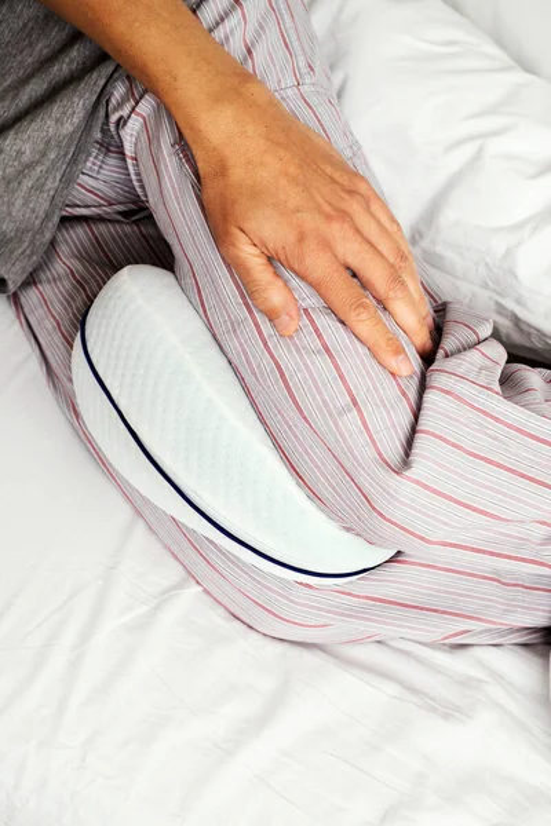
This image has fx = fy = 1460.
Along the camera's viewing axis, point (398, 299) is 0.880 m out.
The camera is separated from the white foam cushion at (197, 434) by 0.853 m.
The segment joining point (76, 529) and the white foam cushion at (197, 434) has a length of 0.122 m.
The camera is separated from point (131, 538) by 0.927 m.
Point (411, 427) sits 0.837 m from the camera.
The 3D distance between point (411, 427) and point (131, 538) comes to 0.204 m.
